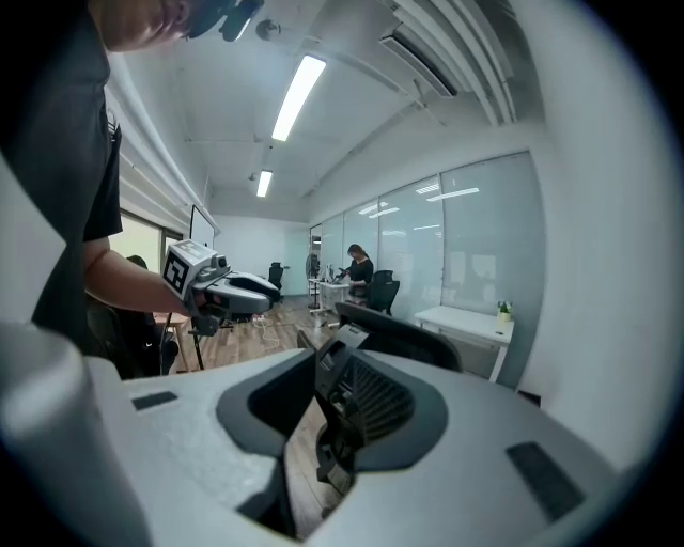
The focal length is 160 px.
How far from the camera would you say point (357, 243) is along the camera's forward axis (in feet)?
10.484

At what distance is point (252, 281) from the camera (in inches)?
9.47

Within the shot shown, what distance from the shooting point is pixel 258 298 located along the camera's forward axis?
198 mm

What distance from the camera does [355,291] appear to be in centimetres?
244.1

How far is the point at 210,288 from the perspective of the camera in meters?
0.188

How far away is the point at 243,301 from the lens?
0.192 meters

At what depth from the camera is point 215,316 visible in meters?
0.202

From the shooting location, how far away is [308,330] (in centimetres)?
264.4

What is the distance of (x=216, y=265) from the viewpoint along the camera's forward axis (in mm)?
228

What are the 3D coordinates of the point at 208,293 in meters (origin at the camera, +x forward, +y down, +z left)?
(0.187, 0.030, 0.184)
